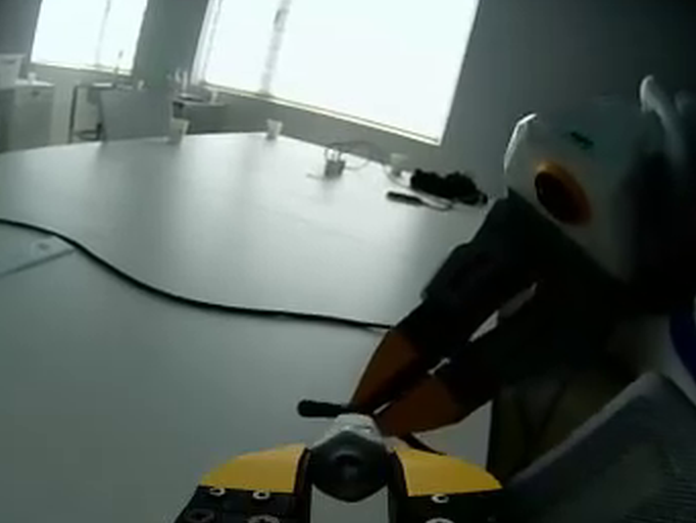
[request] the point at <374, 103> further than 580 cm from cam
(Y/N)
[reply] N
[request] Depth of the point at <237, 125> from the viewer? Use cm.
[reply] approximately 293.9 cm
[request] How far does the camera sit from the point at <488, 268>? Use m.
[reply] approximately 0.200 m
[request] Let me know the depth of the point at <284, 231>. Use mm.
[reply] approximately 807 mm
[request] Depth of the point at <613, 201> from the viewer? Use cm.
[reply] approximately 13.4 cm
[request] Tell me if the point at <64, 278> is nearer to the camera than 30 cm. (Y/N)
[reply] N
